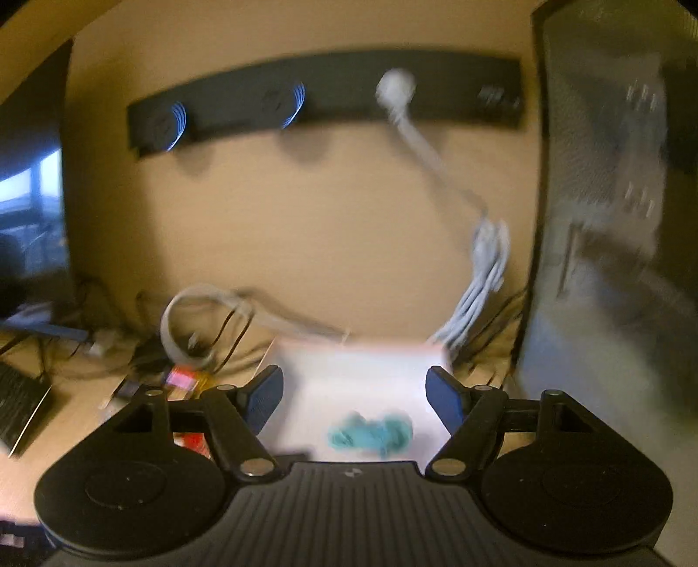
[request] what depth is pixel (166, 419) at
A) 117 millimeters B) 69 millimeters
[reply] B)
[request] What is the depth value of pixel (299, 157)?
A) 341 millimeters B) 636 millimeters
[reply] A)
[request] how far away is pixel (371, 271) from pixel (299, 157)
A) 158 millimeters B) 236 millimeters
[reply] A)
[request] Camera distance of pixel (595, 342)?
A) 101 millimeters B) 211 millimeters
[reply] B)
